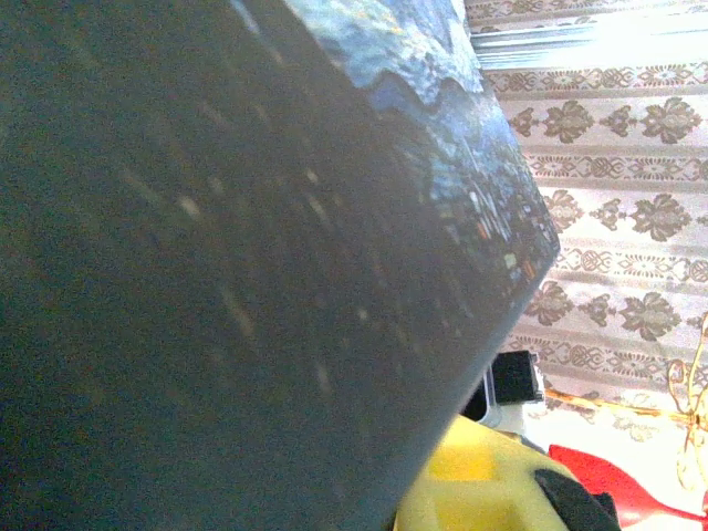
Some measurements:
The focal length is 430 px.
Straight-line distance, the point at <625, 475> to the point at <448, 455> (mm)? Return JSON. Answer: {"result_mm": 566}
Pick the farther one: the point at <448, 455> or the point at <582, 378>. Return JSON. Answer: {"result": "point at <582, 378>"}
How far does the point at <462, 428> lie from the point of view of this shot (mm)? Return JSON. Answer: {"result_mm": 75}
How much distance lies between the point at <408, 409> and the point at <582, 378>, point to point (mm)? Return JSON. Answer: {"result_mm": 661}
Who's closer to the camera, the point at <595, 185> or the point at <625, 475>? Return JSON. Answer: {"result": "point at <625, 475>"}
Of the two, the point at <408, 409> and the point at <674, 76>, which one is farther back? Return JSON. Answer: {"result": "point at <674, 76>"}
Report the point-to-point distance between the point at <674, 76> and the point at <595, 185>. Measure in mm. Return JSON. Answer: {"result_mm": 185}
